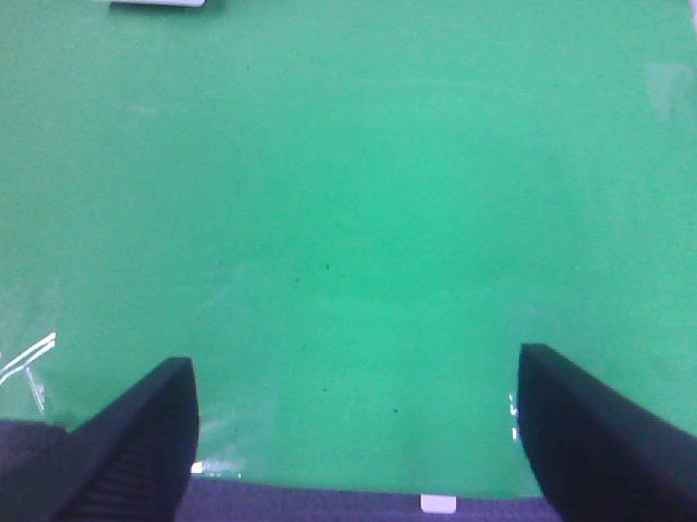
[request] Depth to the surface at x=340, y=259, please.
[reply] 38.8 cm
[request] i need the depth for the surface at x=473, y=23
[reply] 48.0 cm
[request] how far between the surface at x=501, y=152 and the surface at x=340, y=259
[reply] 15.4 cm
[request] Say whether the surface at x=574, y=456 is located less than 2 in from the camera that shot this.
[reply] nope
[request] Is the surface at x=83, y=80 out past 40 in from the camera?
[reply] nope
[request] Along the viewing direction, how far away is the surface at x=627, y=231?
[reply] 40.2 cm
